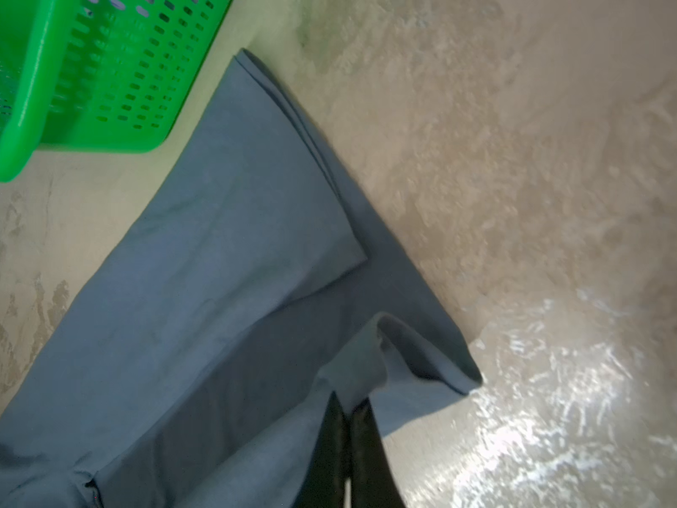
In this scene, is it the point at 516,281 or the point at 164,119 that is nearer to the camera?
the point at 516,281

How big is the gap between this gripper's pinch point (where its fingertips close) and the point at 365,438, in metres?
0.02

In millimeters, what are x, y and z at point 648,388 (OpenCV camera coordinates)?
(139, 57, 125)

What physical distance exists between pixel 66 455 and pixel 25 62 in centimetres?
37.8

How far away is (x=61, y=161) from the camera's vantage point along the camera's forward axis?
307 millimetres

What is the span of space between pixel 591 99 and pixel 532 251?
0.07 metres

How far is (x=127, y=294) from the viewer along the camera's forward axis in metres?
0.26

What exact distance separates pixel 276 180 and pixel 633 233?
7.48 inches

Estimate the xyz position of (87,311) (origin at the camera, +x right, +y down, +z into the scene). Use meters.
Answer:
(-0.240, 0.052, 0.281)

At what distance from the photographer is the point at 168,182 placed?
0.23 meters

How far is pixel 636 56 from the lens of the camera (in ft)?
0.39

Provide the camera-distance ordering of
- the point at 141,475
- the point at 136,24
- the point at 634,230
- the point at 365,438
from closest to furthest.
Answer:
1. the point at 365,438
2. the point at 634,230
3. the point at 136,24
4. the point at 141,475

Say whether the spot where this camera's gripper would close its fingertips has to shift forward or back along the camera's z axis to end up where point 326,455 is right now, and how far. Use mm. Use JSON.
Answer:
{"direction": "back", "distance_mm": 27}

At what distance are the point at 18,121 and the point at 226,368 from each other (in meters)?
0.18

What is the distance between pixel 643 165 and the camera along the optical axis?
12.1 centimetres

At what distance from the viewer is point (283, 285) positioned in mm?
191

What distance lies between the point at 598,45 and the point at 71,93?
0.876ft

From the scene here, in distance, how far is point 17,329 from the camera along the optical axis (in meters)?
0.37

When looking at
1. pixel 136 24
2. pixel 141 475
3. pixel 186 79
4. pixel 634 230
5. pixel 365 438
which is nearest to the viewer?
pixel 365 438

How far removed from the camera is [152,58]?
0.18 meters

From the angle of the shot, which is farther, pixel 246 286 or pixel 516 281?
pixel 246 286

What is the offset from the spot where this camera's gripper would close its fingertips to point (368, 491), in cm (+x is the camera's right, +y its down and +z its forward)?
(0.5, -0.4, -3.6)

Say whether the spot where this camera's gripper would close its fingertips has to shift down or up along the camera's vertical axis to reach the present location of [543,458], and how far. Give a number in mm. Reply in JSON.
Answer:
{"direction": "down", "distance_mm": 48}

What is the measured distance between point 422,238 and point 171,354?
0.22m

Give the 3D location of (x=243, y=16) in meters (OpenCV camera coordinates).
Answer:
(-0.067, -0.157, 0.202)

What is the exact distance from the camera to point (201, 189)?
219 mm

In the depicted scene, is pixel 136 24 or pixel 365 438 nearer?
pixel 365 438
